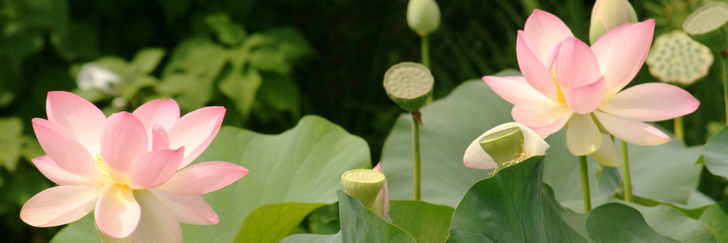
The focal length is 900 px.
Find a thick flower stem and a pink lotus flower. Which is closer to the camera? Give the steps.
Thick flower stem: at (416, 152), depth ≈ 89.5 cm
Pink lotus flower: at (588, 87), depth ≈ 76.7 cm
Compare the depths: 76.7 < 89.5
Answer: pink lotus flower
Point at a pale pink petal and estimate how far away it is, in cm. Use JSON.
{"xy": [651, 103], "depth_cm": 79.1}
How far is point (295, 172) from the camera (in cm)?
110.7
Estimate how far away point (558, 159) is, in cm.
128.6
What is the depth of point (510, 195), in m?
0.77
